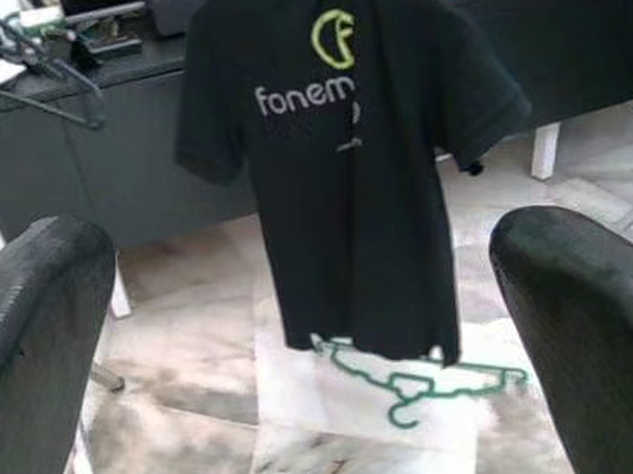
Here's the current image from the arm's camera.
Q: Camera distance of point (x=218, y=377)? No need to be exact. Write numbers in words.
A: one thousand one hundred fifty-seven millimetres
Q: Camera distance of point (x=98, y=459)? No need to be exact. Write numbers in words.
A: one thousand twenty millimetres
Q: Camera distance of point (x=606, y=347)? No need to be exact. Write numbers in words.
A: seventy-six millimetres
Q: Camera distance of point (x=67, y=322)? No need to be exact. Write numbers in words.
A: eighty-two millimetres
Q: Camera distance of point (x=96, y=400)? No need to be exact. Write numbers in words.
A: one thousand one hundred twenty-eight millimetres
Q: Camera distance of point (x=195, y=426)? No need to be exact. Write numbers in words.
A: one thousand sixty-four millimetres
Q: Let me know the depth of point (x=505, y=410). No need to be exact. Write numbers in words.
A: one thousand fifty-seven millimetres
